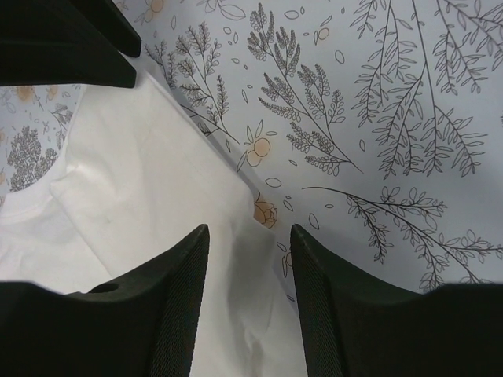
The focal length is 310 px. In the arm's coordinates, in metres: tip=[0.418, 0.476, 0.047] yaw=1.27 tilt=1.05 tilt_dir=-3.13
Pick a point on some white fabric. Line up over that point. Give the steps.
White fabric: at (137, 178)
Going straight down, the gripper lands at: (267, 230)
Offset right in the image ~ -0.086 m
Offset up in the image ~ 0.032 m
Image right, in the arm's axes = (cos(yaw), sin(yaw)) = (cos(1.27), sin(1.27)) = (0.296, 0.955)
Image up, in the arm's axes = (-sin(yaw), cos(yaw)) = (-0.955, 0.296)
Move = offset right * image right + offset up * image up = -0.086 * (0.296, 0.955) + 0.032 * (-0.955, 0.296) = (-0.056, -0.073) m
New position = tip + move = (0.418, 0.476) + (-0.056, -0.073) = (0.362, 0.403) m
Distance to move = sqrt((-0.056)**2 + (-0.073)**2) = 0.092 m
Lined up before the move (within 0.02 m)? 0.092 >= 0.02, so no
